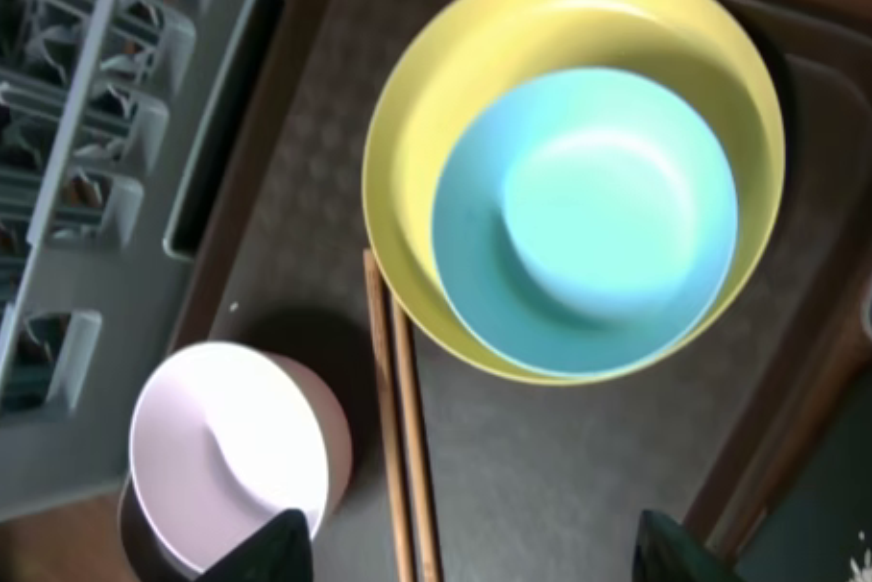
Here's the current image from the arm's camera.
[request] If this photo were printed and then turned round through a full circle, which side would the white bowl at pixel (237,433) be on, right or left?
A) right
B) left
[reply] B)
[request] With pixel x increasing to the right, is the image centre's x minus the white bowl at pixel (237,433)'s x-coordinate negative or positive?
A) positive
B) negative
[reply] A)
[request] If a pan meant to centre the light blue bowl at pixel (588,219) went the wrong way, which edge of the view would the light blue bowl at pixel (588,219) drift toward, left or right?
A) right
B) left
[reply] A)
